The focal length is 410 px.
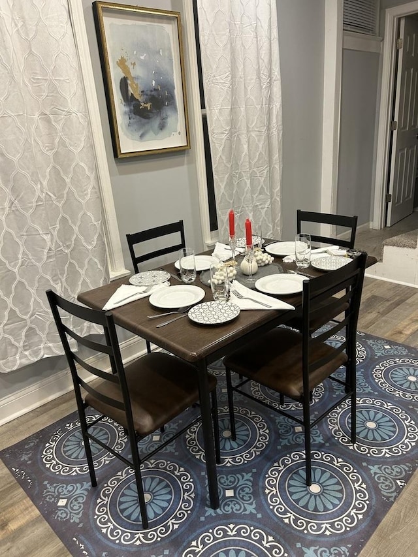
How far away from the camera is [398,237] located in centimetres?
369

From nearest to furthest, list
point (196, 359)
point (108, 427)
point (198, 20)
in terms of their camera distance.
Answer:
point (196, 359) < point (108, 427) < point (198, 20)

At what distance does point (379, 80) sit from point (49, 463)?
4.75m

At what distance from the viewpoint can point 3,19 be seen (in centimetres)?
185

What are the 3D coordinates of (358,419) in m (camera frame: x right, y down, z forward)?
(0.77, 0.72, 2.11)

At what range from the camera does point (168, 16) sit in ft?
8.22

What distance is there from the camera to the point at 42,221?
215 cm

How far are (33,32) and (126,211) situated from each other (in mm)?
1041

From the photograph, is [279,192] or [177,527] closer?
[177,527]

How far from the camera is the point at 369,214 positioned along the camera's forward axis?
4.93m

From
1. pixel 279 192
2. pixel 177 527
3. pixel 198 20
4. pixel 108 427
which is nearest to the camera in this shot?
pixel 177 527

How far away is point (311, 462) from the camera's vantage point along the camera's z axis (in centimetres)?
183

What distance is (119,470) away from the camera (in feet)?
6.33

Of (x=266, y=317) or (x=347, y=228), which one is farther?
(x=347, y=228)

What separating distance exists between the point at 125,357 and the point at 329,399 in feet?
4.40

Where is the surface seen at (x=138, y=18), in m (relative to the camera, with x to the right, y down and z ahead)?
(-0.41, -1.51, 2.39)

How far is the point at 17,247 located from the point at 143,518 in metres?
1.41

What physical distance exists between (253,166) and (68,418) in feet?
7.10

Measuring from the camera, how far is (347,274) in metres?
1.61

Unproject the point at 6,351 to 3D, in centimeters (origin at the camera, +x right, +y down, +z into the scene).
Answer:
(-108, 39, 220)

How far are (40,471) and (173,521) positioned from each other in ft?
2.43

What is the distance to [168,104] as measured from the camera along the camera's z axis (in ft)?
8.66
